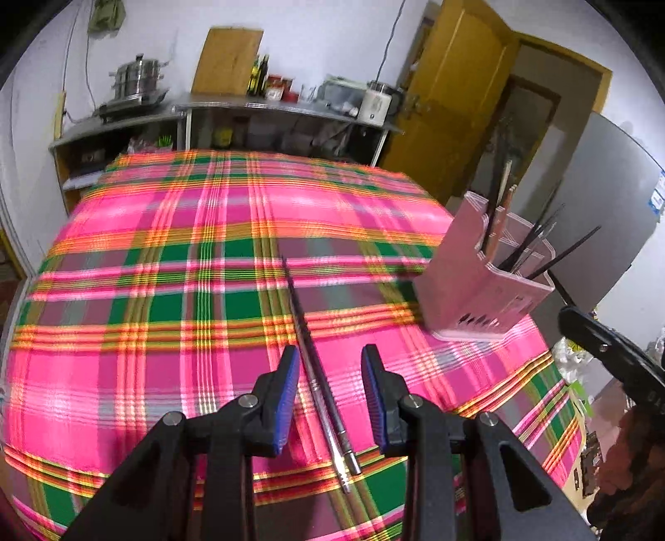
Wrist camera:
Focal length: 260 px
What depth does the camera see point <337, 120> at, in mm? 1336 mm, roughly.
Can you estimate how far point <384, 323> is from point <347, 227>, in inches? 6.4 in
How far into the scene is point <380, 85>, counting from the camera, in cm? I'd say 98.0 cm.
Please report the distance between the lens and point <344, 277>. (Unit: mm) Depth: 295 mm.
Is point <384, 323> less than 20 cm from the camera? No.
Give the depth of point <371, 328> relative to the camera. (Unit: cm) About 25.6 cm.
